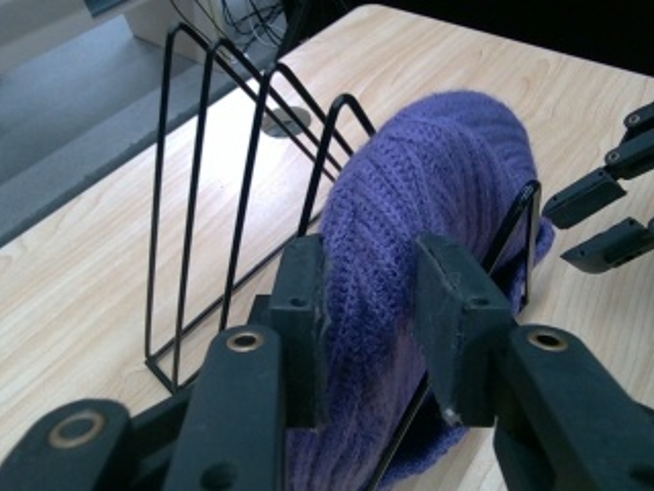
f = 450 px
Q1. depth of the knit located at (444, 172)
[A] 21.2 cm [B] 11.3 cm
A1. B

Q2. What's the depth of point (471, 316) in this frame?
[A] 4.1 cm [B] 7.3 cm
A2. B

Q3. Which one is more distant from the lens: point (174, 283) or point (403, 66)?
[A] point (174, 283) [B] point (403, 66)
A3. B

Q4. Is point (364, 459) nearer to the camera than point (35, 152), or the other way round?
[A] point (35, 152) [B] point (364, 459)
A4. B

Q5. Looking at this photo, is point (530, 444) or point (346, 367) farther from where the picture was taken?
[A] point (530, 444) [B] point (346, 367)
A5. B

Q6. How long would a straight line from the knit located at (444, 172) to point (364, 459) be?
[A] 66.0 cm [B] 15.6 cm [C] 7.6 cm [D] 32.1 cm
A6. C

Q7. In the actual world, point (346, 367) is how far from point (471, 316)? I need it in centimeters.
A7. 3.2 cm

